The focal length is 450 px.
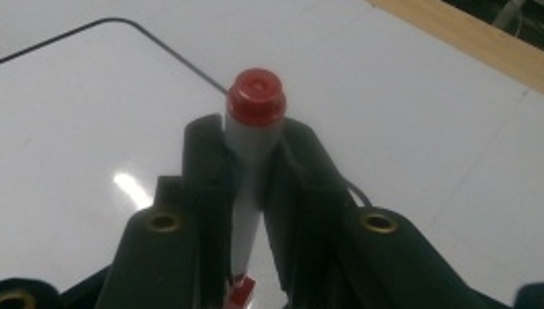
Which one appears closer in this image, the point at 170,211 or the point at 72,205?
the point at 170,211

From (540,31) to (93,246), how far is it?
1674mm

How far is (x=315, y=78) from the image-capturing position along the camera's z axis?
28.2cm

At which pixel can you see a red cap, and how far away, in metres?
(256,97), 0.085 metres

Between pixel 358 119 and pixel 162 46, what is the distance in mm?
126

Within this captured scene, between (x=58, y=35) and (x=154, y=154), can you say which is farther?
(x=58, y=35)

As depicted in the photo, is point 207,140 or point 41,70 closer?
point 207,140

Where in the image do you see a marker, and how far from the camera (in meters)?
(248,164), 0.093 meters

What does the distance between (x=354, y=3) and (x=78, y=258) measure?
0.279 meters

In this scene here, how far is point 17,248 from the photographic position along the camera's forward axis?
0.167m

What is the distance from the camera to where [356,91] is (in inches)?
11.12

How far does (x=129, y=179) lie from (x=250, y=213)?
117 millimetres

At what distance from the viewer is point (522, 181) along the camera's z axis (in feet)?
0.860

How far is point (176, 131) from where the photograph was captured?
0.739 ft

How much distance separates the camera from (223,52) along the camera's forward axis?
0.281 metres

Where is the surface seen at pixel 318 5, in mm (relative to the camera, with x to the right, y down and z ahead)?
(33, -113, 340)

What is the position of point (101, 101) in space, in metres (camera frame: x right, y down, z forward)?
(-0.092, -0.028, 0.227)

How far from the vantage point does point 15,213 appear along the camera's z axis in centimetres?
17.5

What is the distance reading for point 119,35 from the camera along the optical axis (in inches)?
10.45
